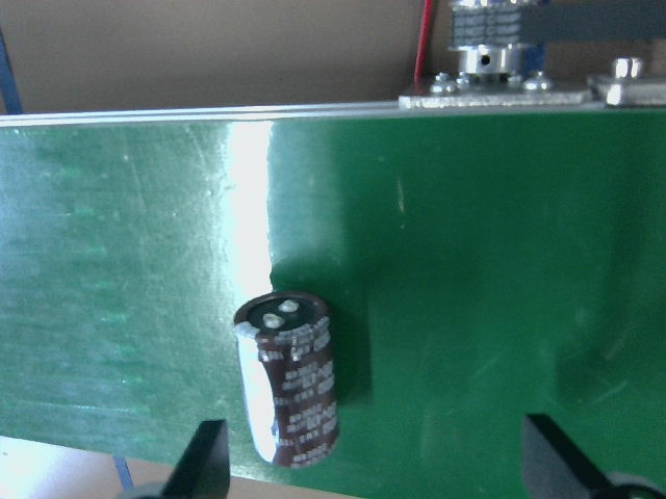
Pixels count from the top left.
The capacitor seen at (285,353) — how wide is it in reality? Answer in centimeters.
2.9 cm
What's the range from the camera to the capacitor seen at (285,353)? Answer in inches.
5.6 in
